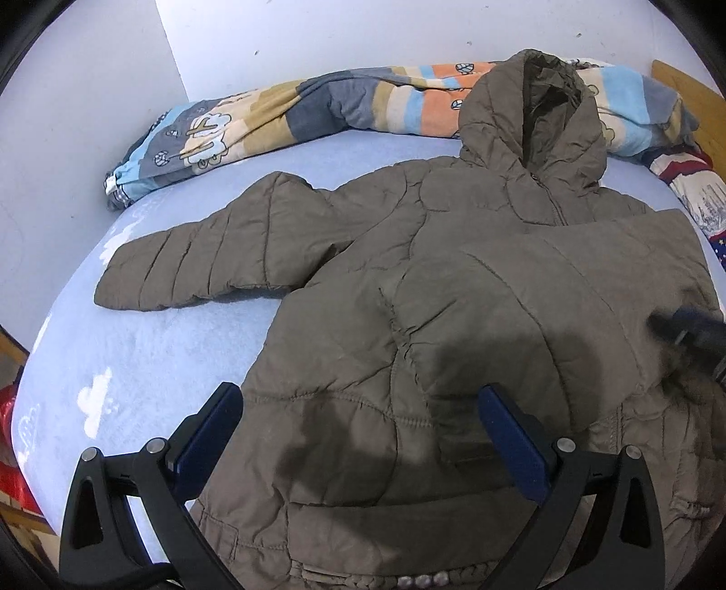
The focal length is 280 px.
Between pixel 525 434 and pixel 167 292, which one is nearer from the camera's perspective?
pixel 525 434

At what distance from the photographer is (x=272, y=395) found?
0.532ft

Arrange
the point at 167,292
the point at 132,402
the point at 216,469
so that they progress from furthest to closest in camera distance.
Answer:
1. the point at 167,292
2. the point at 132,402
3. the point at 216,469

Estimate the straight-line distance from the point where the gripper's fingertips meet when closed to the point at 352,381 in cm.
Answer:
3.1

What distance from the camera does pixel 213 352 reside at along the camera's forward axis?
0.23 meters

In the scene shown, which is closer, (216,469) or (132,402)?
(216,469)

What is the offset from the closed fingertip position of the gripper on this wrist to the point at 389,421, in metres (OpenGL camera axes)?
(0.016, -0.030, -0.012)

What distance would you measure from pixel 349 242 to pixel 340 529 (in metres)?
0.21

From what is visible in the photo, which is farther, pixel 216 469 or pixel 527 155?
pixel 527 155

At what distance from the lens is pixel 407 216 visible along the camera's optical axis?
254mm

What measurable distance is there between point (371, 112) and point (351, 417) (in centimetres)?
53.4

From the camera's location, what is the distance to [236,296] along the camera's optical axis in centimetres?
26.3

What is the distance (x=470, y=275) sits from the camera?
6.04 inches

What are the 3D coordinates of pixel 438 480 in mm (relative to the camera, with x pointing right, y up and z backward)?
(41, -93, -121)

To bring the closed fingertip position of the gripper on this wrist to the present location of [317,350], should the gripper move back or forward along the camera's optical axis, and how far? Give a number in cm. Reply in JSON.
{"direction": "forward", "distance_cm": 4.5}

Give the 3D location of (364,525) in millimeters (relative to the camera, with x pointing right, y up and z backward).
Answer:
(2, -115, -111)

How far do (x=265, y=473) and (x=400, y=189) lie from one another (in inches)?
11.49

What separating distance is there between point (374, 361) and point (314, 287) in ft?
0.26

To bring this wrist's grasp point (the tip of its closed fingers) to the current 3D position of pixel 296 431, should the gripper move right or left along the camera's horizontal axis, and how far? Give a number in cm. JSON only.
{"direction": "left", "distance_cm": 3.7}

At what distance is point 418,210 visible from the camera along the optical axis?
25.9 centimetres

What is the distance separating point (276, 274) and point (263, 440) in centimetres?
12.8

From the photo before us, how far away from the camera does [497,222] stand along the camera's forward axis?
0.775ft

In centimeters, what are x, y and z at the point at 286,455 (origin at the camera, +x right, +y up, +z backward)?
(-4.2, -8.6, -13.6)

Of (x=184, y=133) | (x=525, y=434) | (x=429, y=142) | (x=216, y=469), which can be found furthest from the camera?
(x=184, y=133)

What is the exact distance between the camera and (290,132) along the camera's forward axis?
48.4cm

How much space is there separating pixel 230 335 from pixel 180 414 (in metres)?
0.09

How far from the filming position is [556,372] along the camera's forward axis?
0.12 m
